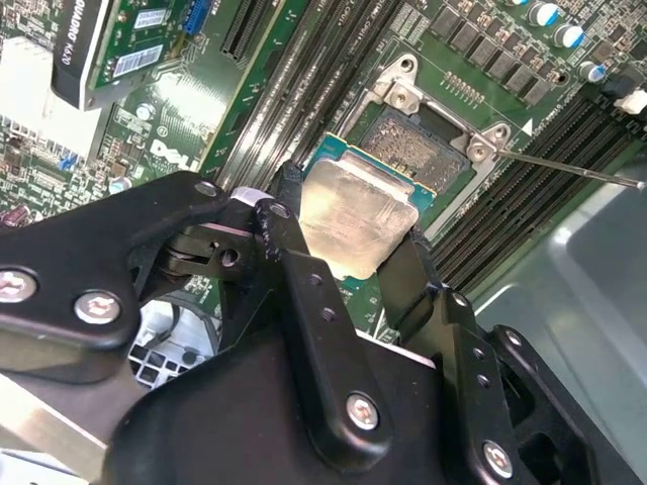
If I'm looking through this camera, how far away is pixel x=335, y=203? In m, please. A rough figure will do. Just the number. 0.14
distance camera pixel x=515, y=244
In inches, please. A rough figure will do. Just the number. 9
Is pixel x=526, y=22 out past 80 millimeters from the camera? yep
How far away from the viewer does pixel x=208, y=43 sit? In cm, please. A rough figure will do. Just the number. 17
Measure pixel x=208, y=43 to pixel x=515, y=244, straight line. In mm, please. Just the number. 184
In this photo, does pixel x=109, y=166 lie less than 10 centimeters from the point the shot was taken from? nope
